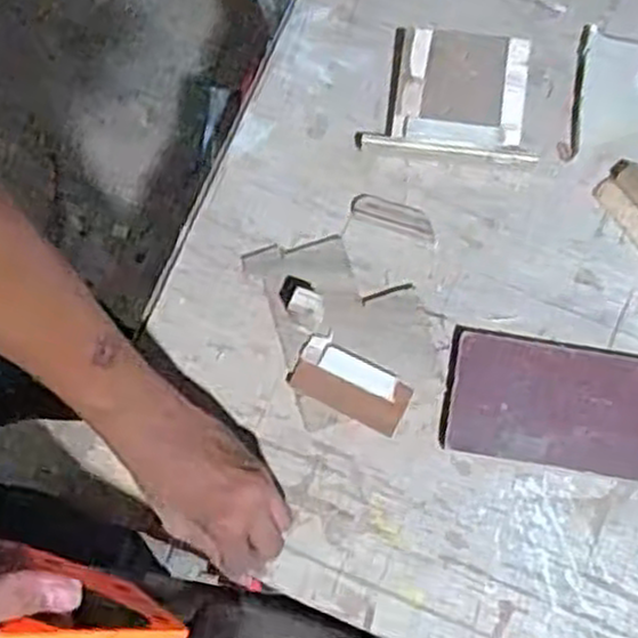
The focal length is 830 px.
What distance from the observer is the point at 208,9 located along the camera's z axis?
1618 mm

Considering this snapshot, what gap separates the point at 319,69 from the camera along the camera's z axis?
708mm

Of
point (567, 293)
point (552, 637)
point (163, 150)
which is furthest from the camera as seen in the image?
point (163, 150)

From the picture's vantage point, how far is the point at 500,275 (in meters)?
0.66

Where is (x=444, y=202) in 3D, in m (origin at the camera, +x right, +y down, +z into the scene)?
(0.101, -0.093, 0.672)

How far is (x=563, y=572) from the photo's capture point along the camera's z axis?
0.60 metres

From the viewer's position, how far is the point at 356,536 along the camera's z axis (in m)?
0.62

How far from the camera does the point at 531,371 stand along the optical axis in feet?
2.02

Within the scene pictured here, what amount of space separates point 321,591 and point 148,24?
1307 mm

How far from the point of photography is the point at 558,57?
68.4 centimetres

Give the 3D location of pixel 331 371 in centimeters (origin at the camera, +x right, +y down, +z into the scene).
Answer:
(1.0, 4.0, 62.5)

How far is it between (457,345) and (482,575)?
6.83 inches

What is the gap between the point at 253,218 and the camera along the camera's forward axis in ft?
2.23

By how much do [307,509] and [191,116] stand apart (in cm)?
108.1

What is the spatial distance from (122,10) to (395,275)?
1.19 meters

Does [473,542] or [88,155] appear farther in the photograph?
[88,155]

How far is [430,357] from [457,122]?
0.611ft

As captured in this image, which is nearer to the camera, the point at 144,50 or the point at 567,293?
the point at 567,293

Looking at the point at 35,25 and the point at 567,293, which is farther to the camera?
the point at 35,25

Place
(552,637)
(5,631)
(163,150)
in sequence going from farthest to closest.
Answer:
(163,150)
(552,637)
(5,631)

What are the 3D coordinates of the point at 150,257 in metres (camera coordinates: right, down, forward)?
(-0.295, -0.107, 1.478)

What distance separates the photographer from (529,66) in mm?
679

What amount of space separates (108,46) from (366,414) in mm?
1202
